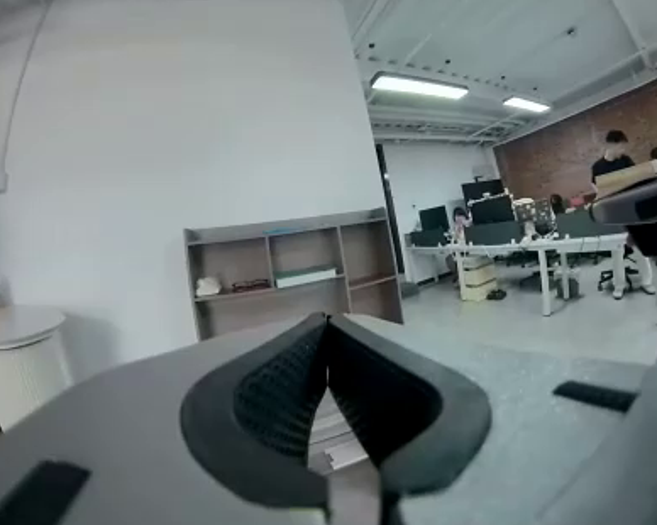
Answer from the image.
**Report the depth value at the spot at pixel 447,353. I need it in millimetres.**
Its depth is about 73 mm.

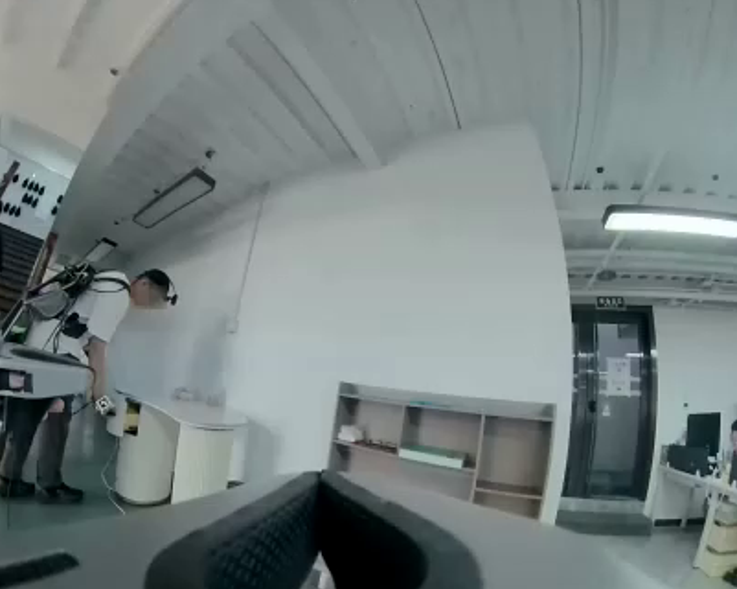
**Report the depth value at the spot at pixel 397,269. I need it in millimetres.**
Its depth is about 1444 mm.

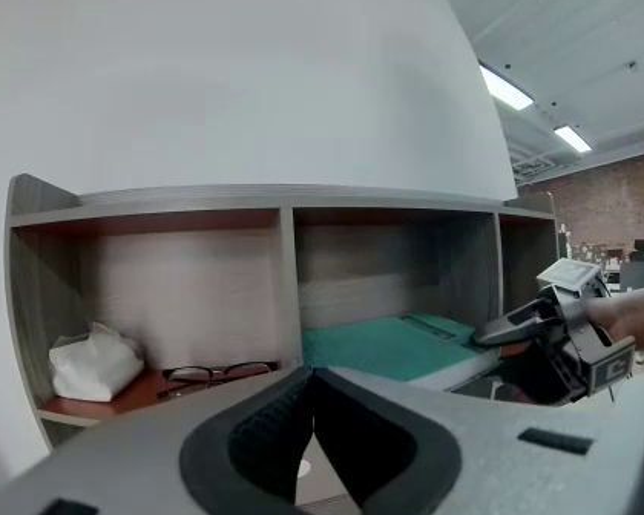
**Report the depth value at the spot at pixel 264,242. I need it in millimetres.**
Its depth is about 324 mm.

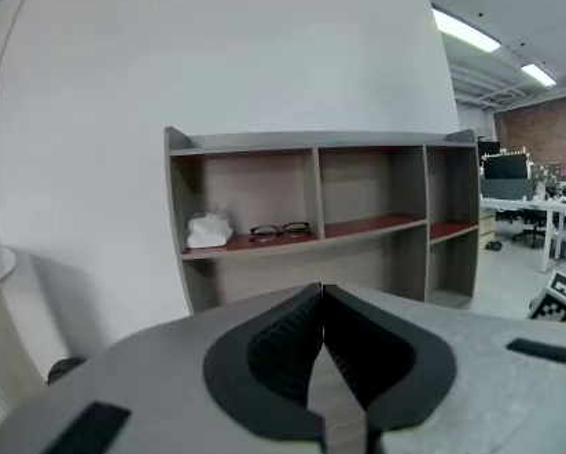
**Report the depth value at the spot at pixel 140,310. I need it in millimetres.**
Its depth is about 583 mm.

